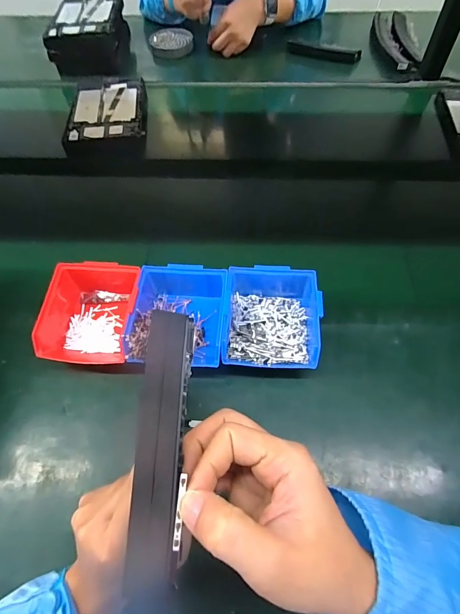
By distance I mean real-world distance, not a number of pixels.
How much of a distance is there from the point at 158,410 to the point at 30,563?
332mm

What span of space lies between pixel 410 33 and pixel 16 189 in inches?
41.35

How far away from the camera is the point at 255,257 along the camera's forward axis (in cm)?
66.9

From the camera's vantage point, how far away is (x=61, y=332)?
49.8cm

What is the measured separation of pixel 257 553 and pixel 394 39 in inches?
47.60

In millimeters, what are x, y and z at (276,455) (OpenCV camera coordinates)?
(27, 87, 194)

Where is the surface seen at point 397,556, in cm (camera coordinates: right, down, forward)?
(10.6, 15.7, 20.4)

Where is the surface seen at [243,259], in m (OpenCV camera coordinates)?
(0.028, -0.086, 0.667)

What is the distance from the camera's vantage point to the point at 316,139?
1.163m

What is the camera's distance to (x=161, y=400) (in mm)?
198

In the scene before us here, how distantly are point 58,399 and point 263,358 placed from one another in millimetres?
276

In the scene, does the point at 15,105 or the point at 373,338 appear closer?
the point at 373,338

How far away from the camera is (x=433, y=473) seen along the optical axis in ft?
1.265

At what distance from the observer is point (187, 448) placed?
0.213m

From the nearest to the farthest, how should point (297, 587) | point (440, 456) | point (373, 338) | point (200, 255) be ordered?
point (297, 587) < point (440, 456) < point (373, 338) < point (200, 255)

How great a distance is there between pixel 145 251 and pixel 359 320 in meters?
0.421

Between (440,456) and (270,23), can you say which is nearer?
(440,456)

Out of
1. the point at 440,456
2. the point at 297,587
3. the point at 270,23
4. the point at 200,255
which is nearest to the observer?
the point at 297,587

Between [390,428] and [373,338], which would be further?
[373,338]

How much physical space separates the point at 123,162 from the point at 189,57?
432mm

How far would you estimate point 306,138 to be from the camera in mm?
1180

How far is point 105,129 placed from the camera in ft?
2.446

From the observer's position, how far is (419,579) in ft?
0.659
